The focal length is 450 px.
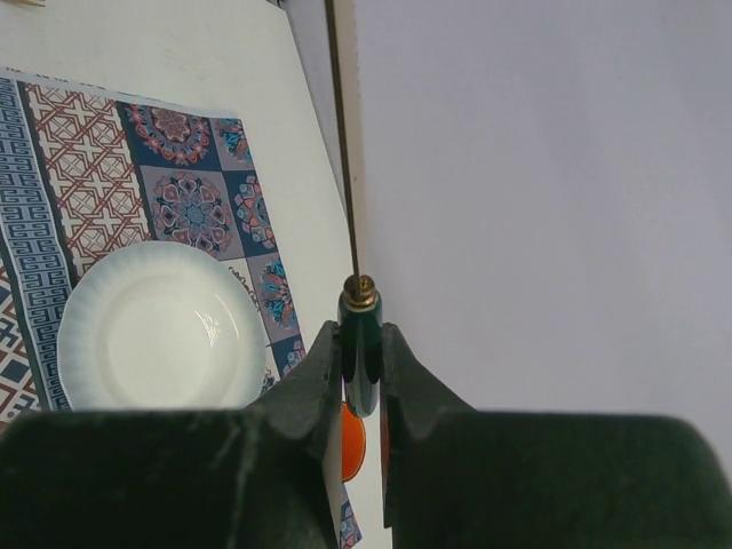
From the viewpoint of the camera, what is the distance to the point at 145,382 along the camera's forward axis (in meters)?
0.41

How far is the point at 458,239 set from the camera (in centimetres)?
71.9

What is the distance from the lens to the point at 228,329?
0.49 metres

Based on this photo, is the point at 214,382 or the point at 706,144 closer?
the point at 214,382

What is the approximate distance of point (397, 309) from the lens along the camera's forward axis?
79.2 centimetres

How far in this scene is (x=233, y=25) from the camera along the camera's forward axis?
673mm

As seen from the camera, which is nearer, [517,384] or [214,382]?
[214,382]

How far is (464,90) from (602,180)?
24.4 centimetres

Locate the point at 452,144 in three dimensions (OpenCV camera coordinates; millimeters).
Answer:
(134, -211, 705)

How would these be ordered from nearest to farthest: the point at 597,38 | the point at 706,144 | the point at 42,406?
the point at 42,406
the point at 706,144
the point at 597,38

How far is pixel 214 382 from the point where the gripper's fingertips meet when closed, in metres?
0.36

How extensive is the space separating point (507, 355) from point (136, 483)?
718mm

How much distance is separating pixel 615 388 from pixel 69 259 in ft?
2.24

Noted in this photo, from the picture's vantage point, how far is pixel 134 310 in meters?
0.42

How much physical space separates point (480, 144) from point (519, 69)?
0.380 ft

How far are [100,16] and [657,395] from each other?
831 millimetres

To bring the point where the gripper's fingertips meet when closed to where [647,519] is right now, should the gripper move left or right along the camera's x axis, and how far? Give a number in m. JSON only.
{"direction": "right", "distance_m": 0.020}

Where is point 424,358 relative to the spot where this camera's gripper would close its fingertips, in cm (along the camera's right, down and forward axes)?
(10.1, 12.3, 62.6)

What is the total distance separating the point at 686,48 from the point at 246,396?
2.172 feet

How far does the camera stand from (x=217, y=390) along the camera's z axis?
460 millimetres

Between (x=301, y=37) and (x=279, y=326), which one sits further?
(x=301, y=37)

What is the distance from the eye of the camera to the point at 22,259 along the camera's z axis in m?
0.36

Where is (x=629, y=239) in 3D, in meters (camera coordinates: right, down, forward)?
(0.352, -0.051, 0.594)

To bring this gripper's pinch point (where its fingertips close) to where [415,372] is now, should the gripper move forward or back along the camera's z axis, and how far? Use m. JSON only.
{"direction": "back", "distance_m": 0.052}

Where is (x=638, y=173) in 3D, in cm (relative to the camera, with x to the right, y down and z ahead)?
(35.6, -13.7, 57.9)

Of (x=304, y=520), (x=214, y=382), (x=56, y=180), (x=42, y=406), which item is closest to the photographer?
(x=304, y=520)

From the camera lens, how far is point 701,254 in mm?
556
